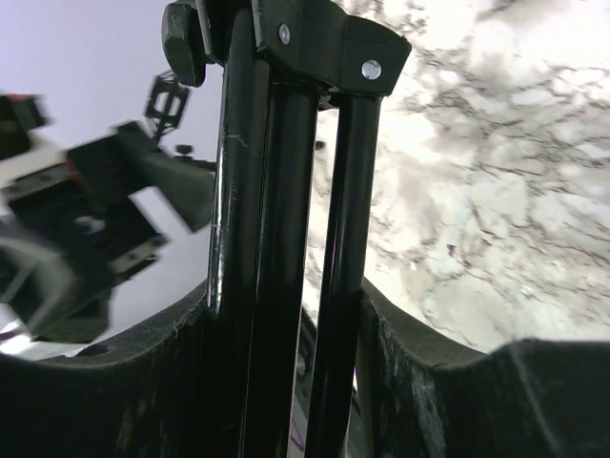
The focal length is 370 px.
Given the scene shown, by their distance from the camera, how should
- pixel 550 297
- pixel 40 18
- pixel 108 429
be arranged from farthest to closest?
pixel 40 18
pixel 550 297
pixel 108 429

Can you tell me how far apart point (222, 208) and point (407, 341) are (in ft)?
0.17

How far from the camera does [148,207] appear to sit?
736 mm

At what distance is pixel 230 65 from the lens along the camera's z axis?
0.09 metres

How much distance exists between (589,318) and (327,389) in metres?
0.15

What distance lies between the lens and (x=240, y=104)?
0.09 metres

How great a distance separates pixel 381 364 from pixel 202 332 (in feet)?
0.15

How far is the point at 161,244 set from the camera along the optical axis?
286 mm

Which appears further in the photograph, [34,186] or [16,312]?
[34,186]

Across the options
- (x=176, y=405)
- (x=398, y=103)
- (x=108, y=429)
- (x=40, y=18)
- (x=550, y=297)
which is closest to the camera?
(x=108, y=429)

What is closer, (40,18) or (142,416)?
(142,416)

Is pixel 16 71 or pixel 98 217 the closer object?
pixel 98 217

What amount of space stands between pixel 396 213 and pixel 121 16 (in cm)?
55.0

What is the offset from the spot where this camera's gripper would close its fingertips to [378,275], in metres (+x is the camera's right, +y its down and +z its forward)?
(0.073, 0.022, 0.205)

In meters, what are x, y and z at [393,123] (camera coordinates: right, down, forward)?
(0.073, -0.093, 0.321)

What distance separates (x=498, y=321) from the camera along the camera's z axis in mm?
234

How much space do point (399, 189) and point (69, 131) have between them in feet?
1.90

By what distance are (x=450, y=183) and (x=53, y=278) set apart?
0.25 metres

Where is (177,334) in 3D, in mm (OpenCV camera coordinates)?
(-29, 23, 84)

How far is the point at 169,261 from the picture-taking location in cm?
79.8

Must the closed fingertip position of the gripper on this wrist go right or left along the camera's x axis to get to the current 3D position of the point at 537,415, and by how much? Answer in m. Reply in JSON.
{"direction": "right", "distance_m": 0.025}

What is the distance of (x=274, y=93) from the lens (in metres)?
0.10

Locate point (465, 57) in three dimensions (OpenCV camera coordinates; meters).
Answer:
(0.104, -0.115, 0.245)

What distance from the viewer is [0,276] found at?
20.3 cm

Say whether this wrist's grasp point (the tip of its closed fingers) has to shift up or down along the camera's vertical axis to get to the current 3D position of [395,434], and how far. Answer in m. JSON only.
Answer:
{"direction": "down", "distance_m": 0.020}

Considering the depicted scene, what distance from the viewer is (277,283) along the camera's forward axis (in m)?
0.10

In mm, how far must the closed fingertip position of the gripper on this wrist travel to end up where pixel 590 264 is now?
150
